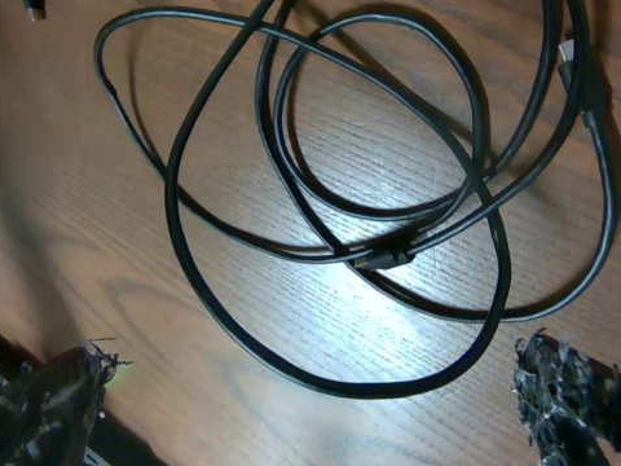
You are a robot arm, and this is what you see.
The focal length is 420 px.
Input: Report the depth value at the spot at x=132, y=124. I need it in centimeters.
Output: 25.9 centimeters.
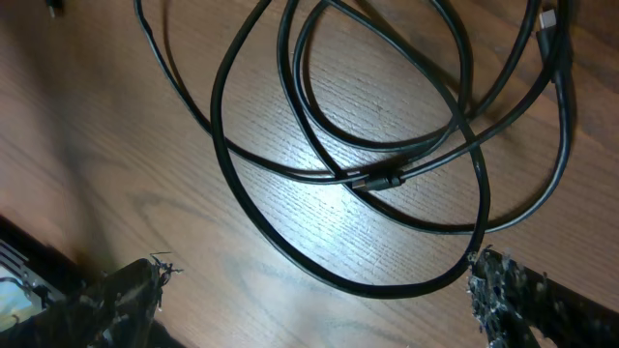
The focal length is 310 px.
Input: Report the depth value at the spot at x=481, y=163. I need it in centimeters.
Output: 15.2 centimeters.
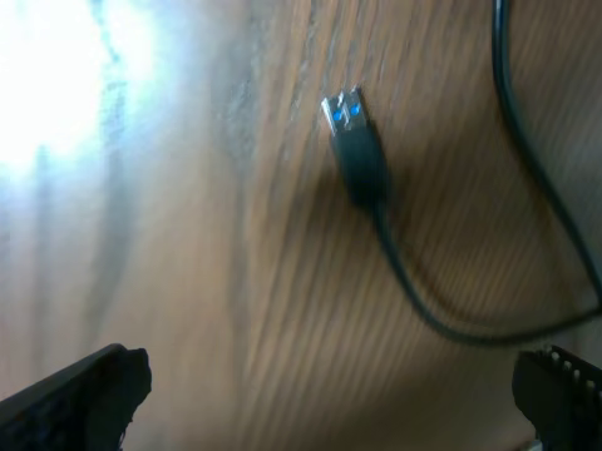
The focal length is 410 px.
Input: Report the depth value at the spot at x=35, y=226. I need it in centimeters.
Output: 15.1 centimeters.
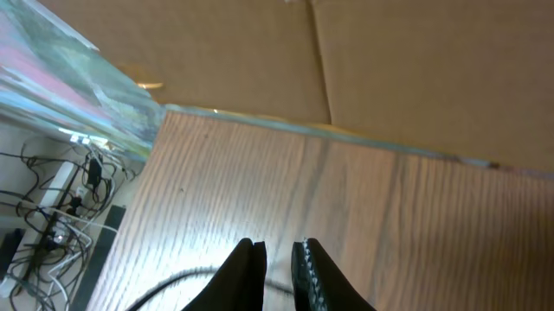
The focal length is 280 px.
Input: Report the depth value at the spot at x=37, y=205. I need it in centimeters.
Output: 123.7 centimeters.
